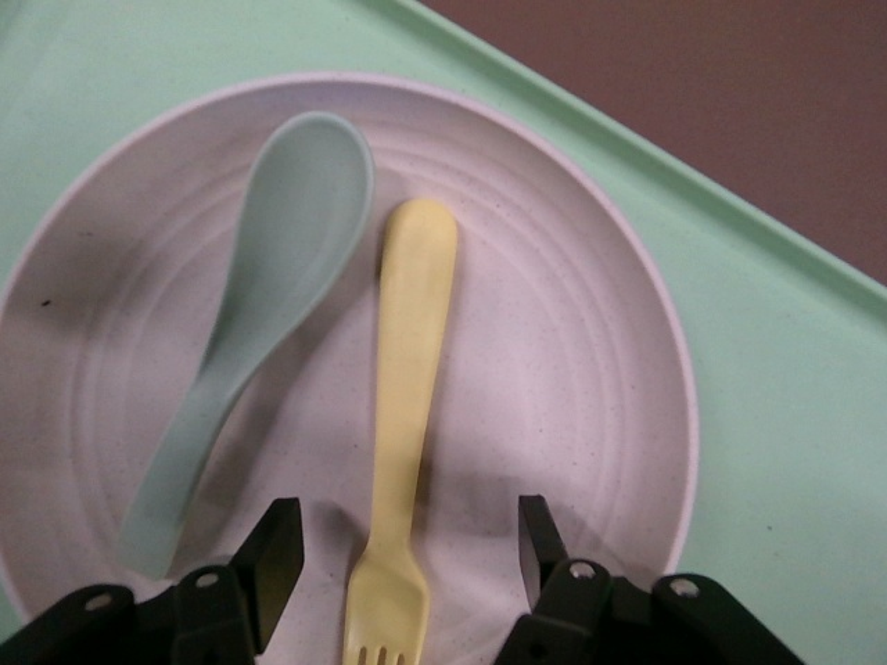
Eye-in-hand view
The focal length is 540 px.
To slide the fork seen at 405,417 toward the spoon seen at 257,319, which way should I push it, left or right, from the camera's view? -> left
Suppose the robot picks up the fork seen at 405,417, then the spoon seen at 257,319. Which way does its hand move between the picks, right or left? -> left
